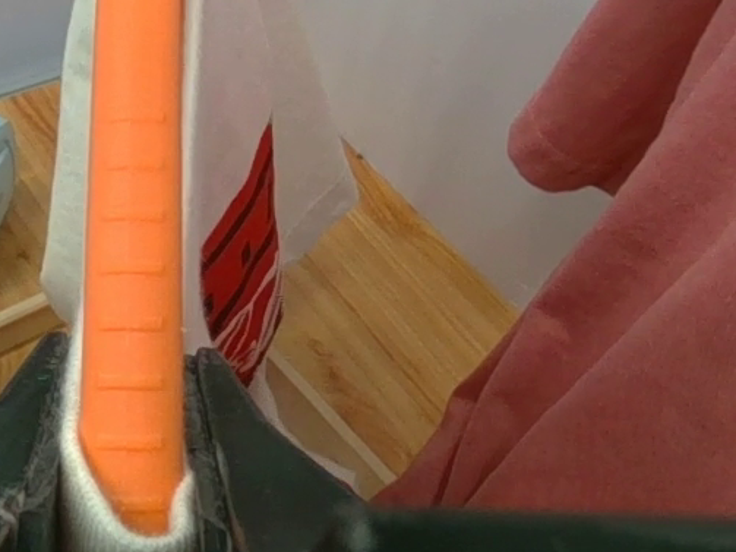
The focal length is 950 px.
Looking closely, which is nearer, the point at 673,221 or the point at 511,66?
the point at 673,221

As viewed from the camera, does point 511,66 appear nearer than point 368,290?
Yes

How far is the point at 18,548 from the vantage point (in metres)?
0.068

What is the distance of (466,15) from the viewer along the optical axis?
0.586m

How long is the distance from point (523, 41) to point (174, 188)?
481 mm

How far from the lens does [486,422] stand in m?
0.410

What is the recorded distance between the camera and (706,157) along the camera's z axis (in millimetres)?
310

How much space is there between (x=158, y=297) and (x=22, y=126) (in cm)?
68.0

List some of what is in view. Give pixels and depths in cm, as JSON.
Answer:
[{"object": "orange bar", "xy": [136, 180], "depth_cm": 10.1}]

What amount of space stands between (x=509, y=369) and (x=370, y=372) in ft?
0.688

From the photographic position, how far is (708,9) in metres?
0.359

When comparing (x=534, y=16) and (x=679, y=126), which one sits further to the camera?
(x=534, y=16)

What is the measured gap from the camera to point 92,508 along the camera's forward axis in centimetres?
8.4

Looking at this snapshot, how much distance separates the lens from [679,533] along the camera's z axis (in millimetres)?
38

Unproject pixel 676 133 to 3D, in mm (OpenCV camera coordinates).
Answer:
(93, -44, 323)

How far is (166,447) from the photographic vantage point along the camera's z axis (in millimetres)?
91

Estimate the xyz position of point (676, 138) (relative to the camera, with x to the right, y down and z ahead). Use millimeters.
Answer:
(93, -43, 322)
